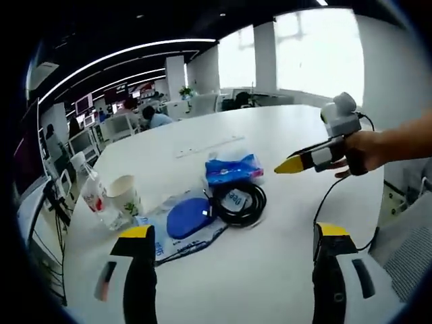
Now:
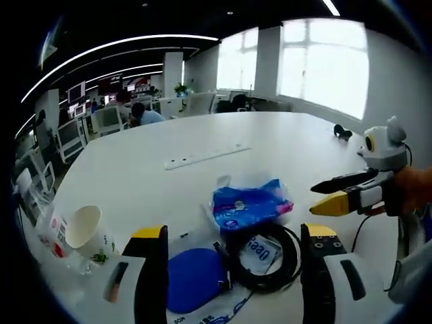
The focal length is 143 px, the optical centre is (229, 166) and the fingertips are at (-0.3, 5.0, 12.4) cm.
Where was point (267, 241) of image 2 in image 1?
[241, 192]
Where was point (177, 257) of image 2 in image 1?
[180, 204]
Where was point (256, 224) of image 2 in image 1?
[233, 180]
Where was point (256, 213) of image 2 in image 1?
[235, 175]
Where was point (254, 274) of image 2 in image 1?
[229, 210]
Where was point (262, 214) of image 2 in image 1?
[238, 176]
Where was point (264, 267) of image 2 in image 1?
[237, 208]
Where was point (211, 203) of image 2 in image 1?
[204, 170]
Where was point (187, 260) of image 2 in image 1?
[187, 204]
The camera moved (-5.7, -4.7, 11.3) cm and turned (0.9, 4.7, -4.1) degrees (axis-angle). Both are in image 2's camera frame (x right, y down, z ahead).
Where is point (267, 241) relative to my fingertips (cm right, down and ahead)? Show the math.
Match in image 1: (241, 192)
Lens distortion: too large to triangulate
Depth by eye ≈ 17.5 cm
Right of the camera ≈ 5.3 cm
Down from the camera ≈ 10.5 cm
From the fingertips = (right, down, depth) − fingertips = (5.3, 10.5, 17.5) − (-0.3, 5.0, 12.4) = (5.6, 5.5, 5.1) cm
Between the fingers? no
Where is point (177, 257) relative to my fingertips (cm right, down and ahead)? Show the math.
Match in image 1: (180, 204)
Lens distortion: too large to triangulate
Depth by eye ≈ 15.2 cm
Right of the camera ≈ -6.8 cm
Down from the camera ≈ 12.0 cm
From the fingertips = (right, down, depth) − fingertips = (-6.8, 12.0, 15.2) − (-0.3, 5.0, 12.4) = (-6.5, 7.0, 2.8) cm
Between the fingers? no
